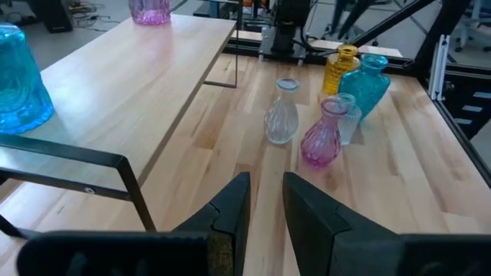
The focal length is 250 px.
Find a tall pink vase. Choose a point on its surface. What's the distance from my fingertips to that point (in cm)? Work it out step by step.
Where the fingertips would meet: at (270, 183), depth: about 11.0 cm
Tall pink vase: at (147, 14), depth: about 42.8 cm
Forward = object depth - fingertip depth = 42.8 - 11.0 = 31.8 cm
Right of the fingertips: about -18.2 cm
Down from the fingertips: about -23.6 cm
Straight-line distance = sqrt(forward^2 + right^2 + down^2) = sqrt(31.8^2 + (-18.2)^2 + (-23.6)^2) = 43.6 cm
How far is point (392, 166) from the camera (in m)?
0.417
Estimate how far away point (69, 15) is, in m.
2.873
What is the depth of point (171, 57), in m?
0.350
